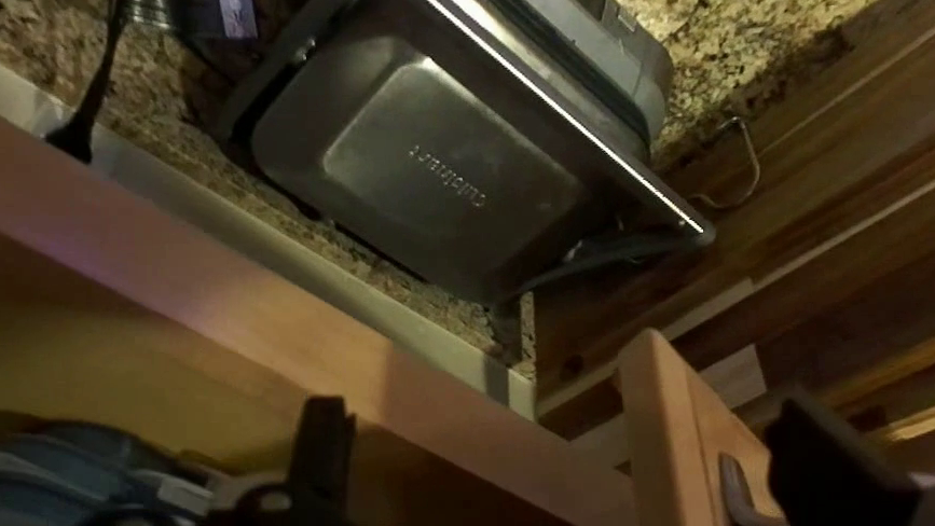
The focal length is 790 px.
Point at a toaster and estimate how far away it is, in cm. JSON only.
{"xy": [447, 107], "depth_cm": 59.0}
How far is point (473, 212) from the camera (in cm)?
66.6
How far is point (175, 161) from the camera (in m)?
0.724
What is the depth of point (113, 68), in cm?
69.8
